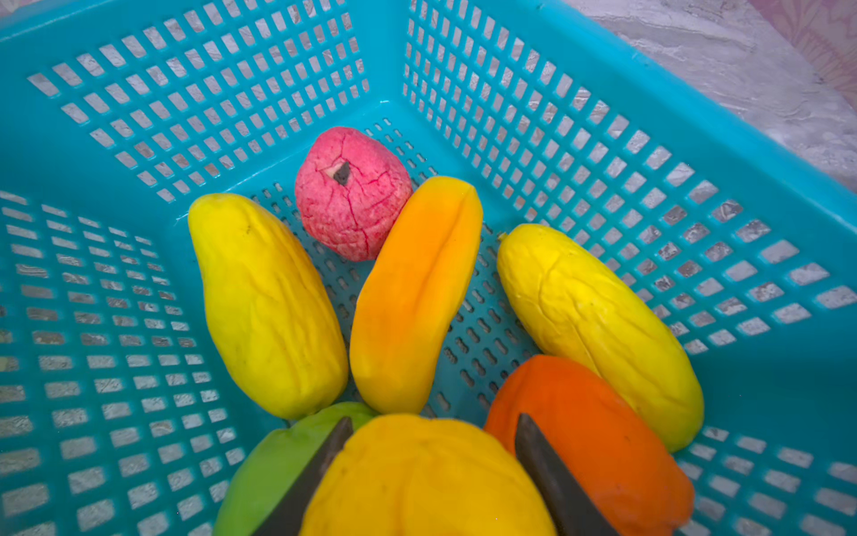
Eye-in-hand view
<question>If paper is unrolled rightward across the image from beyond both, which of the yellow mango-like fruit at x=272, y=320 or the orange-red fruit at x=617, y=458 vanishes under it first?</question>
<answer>the yellow mango-like fruit</answer>
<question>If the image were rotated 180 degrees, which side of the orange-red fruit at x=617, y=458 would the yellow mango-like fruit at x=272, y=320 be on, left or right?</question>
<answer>right</answer>
